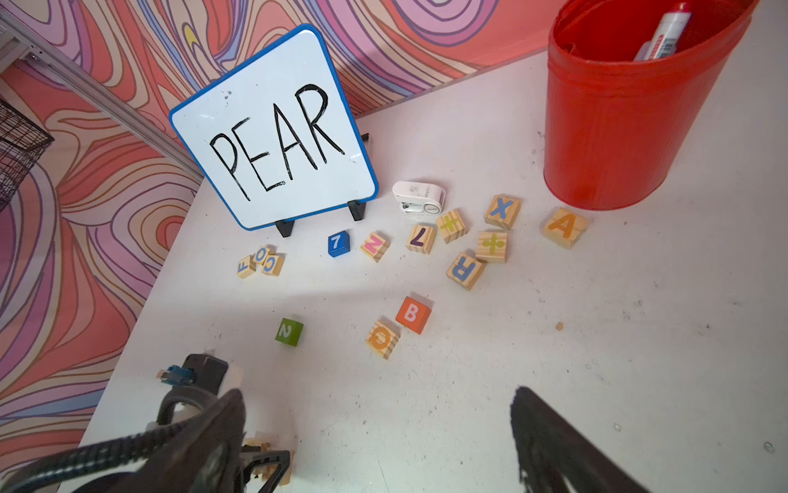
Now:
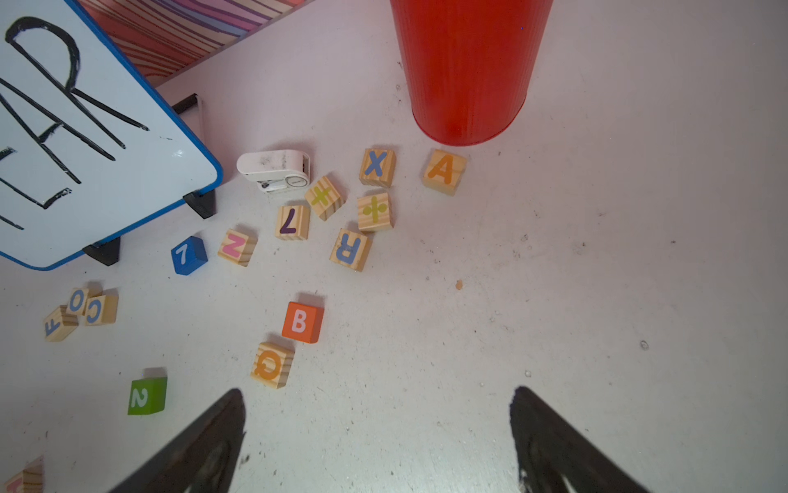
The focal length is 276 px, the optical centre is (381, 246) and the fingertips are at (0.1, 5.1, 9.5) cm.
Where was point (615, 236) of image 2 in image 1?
[750, 329]
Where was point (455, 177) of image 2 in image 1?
[575, 233]
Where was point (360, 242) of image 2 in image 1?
[475, 266]
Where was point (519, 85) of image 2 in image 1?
[657, 169]
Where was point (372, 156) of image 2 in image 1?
[499, 202]
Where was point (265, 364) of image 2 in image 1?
[378, 336]
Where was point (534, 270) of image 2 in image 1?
[643, 335]
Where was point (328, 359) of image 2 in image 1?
[426, 351]
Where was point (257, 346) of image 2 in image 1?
[374, 321]
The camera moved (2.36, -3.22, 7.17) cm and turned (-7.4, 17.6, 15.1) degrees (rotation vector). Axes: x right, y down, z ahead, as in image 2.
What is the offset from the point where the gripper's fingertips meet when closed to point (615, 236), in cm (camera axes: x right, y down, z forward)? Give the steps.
Match in image 1: (750, 329)
Lens distortion: small
Corrected for the turn = (750, 329) rotated by (7.4, -17.6, -15.1) degrees = (579, 213)
Parallax in x = 579 - 615 = -36 px
Pixels from centre = 579 - 381 = 198 px
Depth = (focal length * move right - pixels from centre * move ahead) / parallax = (276 * 2.36 - 198 * 7.17) / (-36) = (651.36 - 1419.66) / (-36) = -768.3 / (-36) = 21.3 cm
Right of the camera = (x - centre x) * depth / focal length = (615 - 381) * 21.3 / 276 = 18.1 cm
Down from the camera = (y - centre y) * depth / focal length = (236 - 246) * 21.3 / 276 = -0.8 cm
Offset = (right, down, depth) - fingertips = (18.1, -0.8, 21.3) - (0.1, 5.1, 9.5) = (18.0, -5.9, 11.8) cm
Would closing now pinch that exact spot? no
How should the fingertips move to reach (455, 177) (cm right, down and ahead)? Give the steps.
Match in image 1: (575, 233)
Lens distortion: small, but non-square pixels can throw off triangulation
Depth ≈ 24.5 cm
Right of the camera ≈ 6.6 cm
Down from the camera ≈ -5.7 cm
Offset = (right, down, depth) - fingertips = (6.6, -5.7, 24.5) - (0.1, 5.1, 9.5) = (6.5, -10.8, 15.0) cm
Would closing now pinch that exact spot? no
